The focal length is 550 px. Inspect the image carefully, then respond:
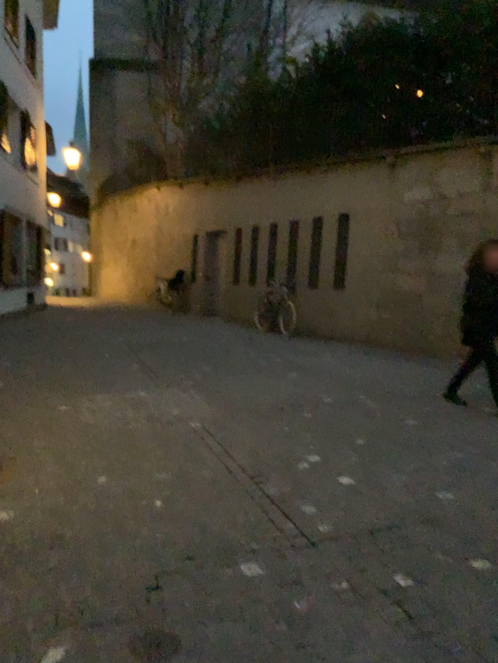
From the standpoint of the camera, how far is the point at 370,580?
2506 millimetres

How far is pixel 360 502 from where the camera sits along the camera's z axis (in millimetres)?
3301

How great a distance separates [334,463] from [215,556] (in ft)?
4.89

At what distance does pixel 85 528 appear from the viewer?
2.86 meters

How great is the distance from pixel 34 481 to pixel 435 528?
2386mm

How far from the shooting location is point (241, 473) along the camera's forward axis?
3.69 meters

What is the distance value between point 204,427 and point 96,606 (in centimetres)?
249

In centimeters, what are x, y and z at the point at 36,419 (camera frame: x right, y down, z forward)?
(-180, 81, 471)

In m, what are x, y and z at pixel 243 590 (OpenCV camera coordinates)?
(-0.02, 1.14, 2.37)

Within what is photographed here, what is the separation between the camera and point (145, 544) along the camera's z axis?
273 cm

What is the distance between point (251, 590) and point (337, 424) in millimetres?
2529

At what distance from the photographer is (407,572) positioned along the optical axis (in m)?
2.57

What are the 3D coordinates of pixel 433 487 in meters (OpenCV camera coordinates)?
(1.18, 1.04, 3.54)

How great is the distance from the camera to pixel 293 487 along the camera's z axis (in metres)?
3.51

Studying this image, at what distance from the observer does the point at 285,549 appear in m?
2.75

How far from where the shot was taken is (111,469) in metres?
3.69
